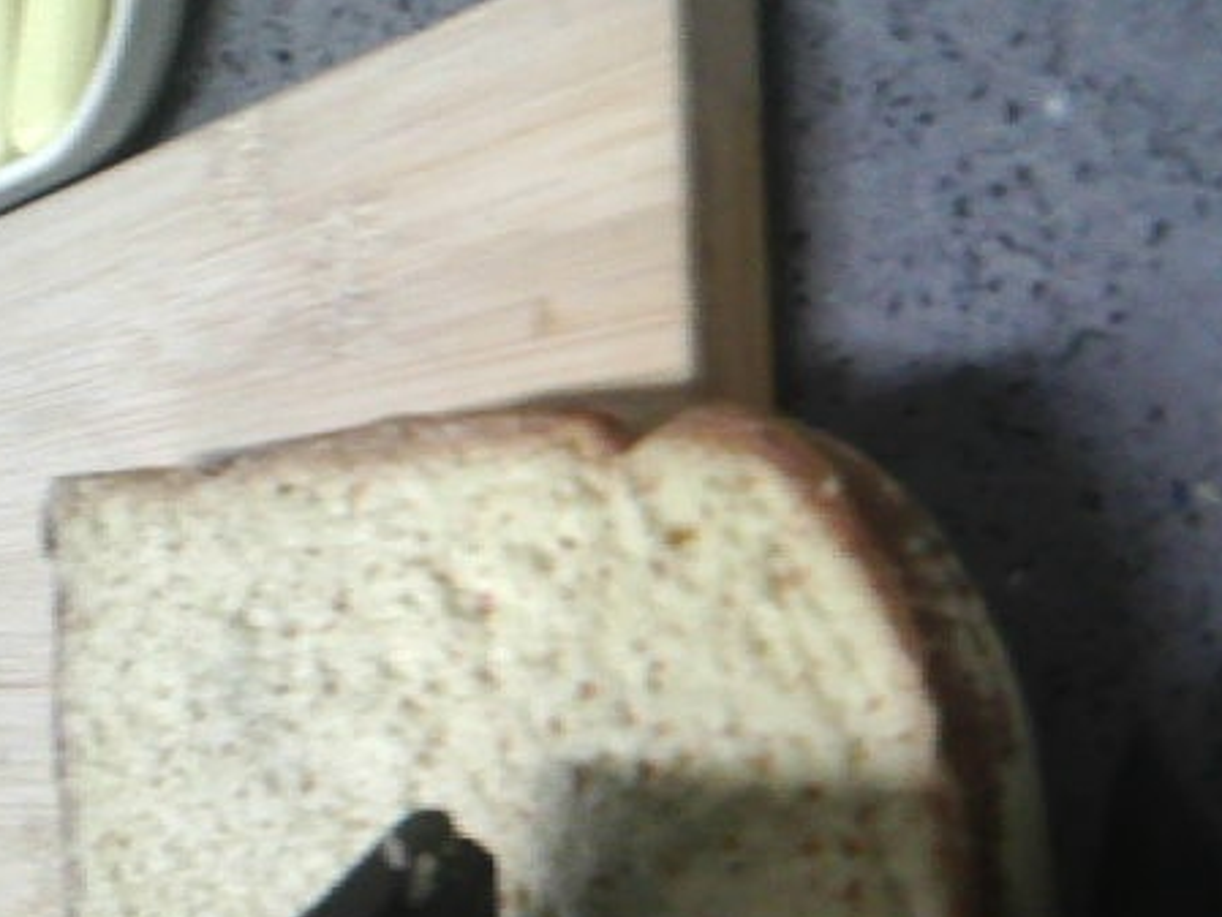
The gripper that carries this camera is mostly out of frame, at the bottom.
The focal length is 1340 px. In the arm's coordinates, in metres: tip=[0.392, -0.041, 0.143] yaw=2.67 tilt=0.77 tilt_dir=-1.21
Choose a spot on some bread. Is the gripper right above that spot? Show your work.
Bread: at (687, 665)
Where the gripper would land: (793, 899)
Gap right in the picture ≈ -0.014 m
Gap up in the picture ≈ 0.021 m
Picture right, in the arm's axes = (cos(yaw), sin(yaw)) = (cos(2.67), sin(2.67)) = (-0.891, 0.454)
Picture up, in the arm's axes = (-sin(yaw), cos(yaw)) = (-0.454, -0.891)
Move = gap right × picture right + gap up × picture up = -0.014 × (-0.891, 0.454) + 0.021 × (-0.454, -0.891) = (0.003, -0.025) m
Target = tip + move = (0.392, -0.041) + (0.003, -0.025) = (0.395, -0.066) m
Distance to move = √(0.003² + (-0.025)²) = 0.025 m
Lined up (within 0.02 m)? 0.025 ≥ 0.02, so no
